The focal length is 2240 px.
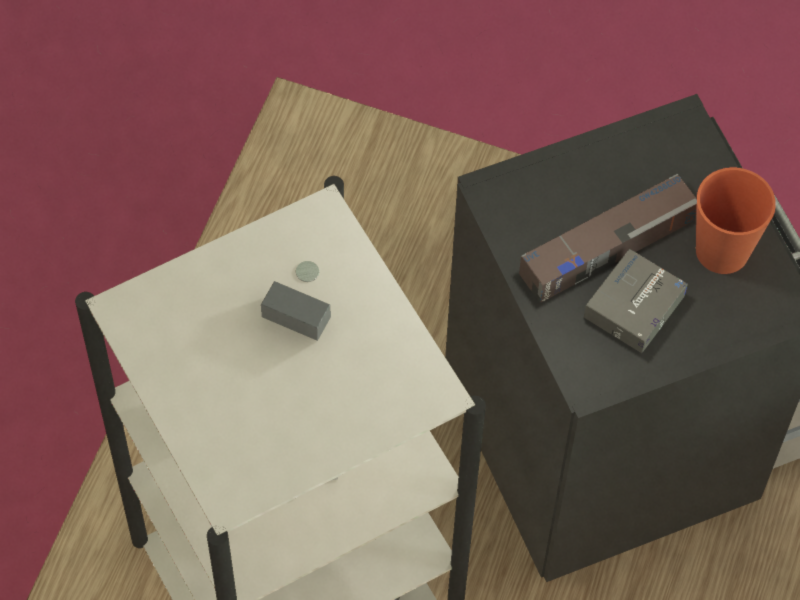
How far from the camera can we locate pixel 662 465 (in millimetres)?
2538

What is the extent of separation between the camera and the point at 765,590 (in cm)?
272.2

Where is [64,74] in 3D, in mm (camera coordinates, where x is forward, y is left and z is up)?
(4002, 600, 403)

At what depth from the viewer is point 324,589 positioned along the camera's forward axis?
2.493 metres

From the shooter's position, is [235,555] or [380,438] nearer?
[380,438]

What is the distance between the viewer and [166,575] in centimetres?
271.5

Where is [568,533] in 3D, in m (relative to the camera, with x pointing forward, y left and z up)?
(2.605, -0.196, -0.272)

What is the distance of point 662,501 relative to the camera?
2641 millimetres

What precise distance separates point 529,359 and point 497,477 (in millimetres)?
386

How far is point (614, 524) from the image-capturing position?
264.3cm

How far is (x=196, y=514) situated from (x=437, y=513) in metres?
0.519

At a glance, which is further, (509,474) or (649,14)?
(649,14)

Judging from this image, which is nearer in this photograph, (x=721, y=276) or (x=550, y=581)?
(x=721, y=276)

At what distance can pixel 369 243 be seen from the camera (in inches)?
88.12

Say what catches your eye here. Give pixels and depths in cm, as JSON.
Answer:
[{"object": "box", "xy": [608, 238], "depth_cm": 237.6}]

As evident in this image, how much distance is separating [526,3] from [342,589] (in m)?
1.840

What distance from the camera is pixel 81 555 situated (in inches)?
107.53

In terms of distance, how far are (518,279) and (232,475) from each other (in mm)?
442
